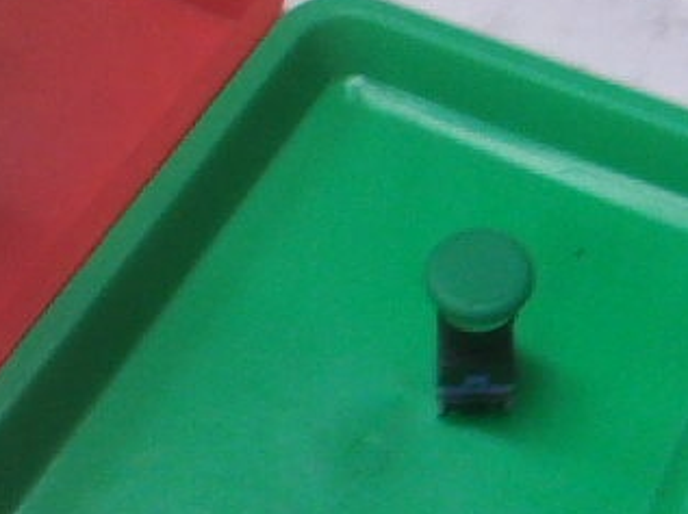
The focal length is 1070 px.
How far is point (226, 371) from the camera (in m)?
0.428
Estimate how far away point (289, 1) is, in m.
0.531
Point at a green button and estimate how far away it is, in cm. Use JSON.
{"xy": [480, 276], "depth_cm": 36.3}
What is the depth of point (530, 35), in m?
0.526
